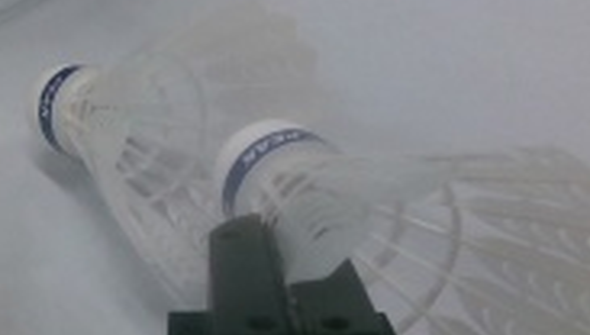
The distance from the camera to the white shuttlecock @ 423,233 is 13.8 cm.
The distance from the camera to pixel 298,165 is 13.1 cm.
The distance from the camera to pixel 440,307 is 13.4 cm.
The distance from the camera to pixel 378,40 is 23.1 cm.
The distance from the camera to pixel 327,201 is 12.2 cm.
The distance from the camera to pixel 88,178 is 19.4 cm.
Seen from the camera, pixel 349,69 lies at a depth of 22.3 cm.
